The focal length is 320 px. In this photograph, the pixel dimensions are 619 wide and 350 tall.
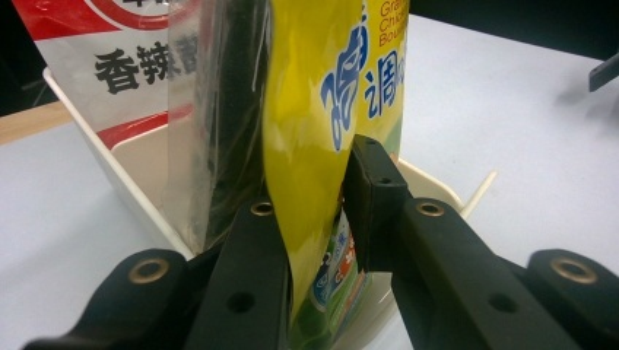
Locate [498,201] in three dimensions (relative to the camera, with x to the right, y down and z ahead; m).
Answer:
(0.152, 0.022, 0.254)

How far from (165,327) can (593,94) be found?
56.2 centimetres

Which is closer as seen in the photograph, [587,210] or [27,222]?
[27,222]

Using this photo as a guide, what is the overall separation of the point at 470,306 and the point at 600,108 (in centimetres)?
48.7

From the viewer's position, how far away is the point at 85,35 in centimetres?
19.3

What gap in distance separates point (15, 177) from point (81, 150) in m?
0.05

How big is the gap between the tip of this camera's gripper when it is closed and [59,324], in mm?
173

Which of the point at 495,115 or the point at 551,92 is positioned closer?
the point at 495,115

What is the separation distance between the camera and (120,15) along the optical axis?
0.677ft

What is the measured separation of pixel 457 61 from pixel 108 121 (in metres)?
0.48

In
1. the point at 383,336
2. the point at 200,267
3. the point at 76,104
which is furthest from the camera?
the point at 76,104

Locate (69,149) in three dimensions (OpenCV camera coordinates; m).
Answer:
(-0.216, -0.023, 0.282)

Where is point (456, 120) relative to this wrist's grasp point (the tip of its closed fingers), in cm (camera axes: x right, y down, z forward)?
(15.8, -5.6, 24.3)

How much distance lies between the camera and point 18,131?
1.065ft

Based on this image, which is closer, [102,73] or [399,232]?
[399,232]

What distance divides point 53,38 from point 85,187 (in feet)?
0.37

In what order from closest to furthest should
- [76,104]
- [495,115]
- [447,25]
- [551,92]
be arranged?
[76,104] → [495,115] → [551,92] → [447,25]

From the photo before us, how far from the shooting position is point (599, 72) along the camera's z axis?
35.4cm

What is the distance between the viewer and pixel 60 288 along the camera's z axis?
18.3 centimetres

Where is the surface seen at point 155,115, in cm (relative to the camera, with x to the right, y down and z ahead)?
(-11.4, -4.4, 23.3)

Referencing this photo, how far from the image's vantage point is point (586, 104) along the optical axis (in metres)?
0.40

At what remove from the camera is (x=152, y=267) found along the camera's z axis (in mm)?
61

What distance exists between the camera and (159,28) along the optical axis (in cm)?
22.6

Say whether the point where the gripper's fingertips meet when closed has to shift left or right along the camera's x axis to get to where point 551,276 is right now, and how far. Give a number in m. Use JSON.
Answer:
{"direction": "right", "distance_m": 0.040}

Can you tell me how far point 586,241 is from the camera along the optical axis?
0.23 meters

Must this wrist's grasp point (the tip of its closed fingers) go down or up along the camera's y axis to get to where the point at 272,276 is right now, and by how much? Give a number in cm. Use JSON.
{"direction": "down", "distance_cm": 2.3}

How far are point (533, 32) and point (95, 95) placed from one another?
73.9 centimetres
